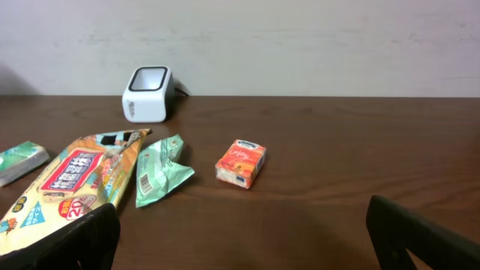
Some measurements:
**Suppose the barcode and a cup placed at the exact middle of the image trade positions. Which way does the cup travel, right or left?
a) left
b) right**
a

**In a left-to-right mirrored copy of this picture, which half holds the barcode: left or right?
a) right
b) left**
a

